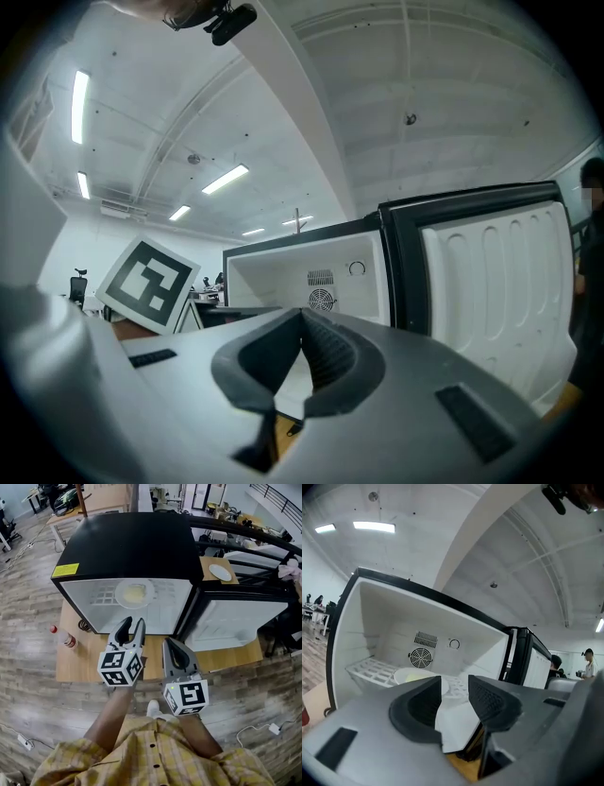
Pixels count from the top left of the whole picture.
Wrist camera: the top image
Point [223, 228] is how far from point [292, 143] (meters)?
4.9
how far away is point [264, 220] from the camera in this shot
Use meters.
5.9
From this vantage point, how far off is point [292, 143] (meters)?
2.6
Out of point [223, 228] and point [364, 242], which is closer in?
point [364, 242]
